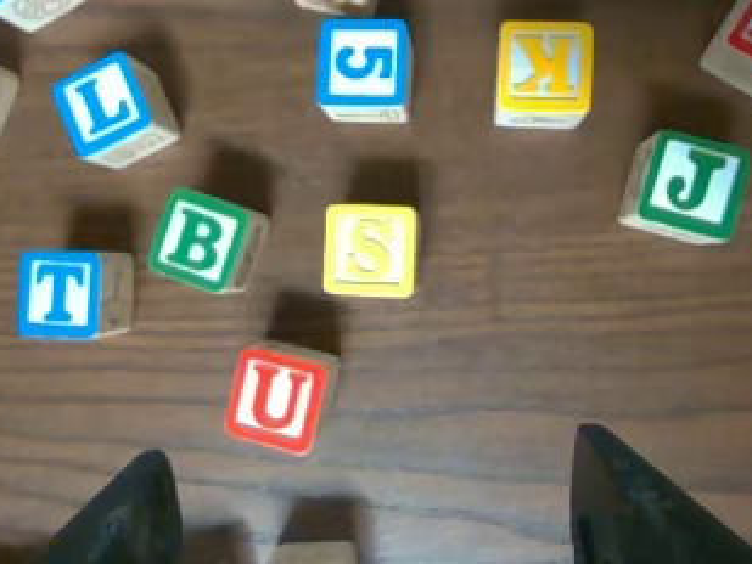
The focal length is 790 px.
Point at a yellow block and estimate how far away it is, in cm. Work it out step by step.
Position in the image: (373, 232)
Edge pixels: (324, 248), (414, 253)
Size in pixels = sqrt((414 - 324)^2 + (253 - 248)^2) = 90 px
True size: about 3.0 cm
Depth = focal length * true size / size in pixels = 790 * 3.0 / 90 = 26.3 cm
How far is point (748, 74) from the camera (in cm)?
26.3
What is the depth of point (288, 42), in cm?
30.3
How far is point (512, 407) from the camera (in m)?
0.282
